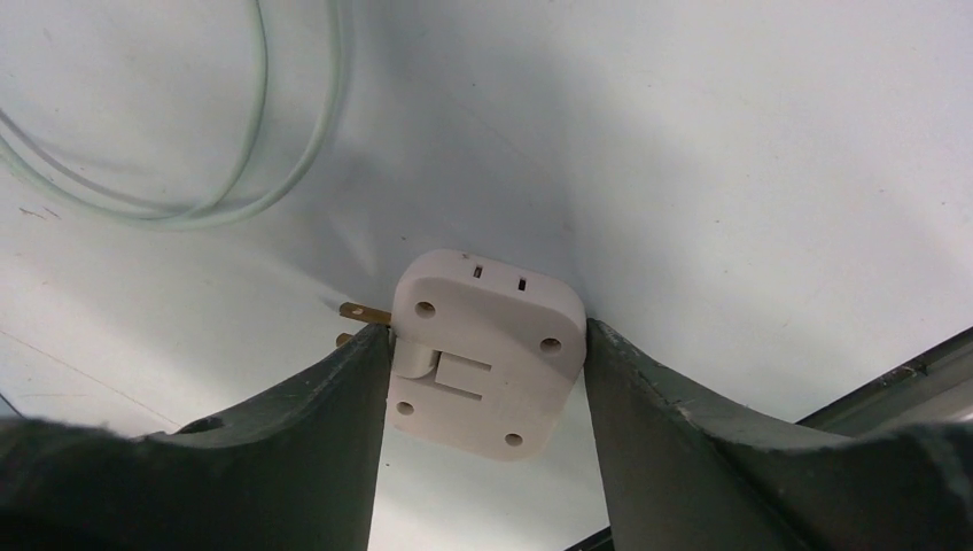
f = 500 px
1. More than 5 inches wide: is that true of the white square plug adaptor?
no
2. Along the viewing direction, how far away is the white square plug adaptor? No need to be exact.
5 inches
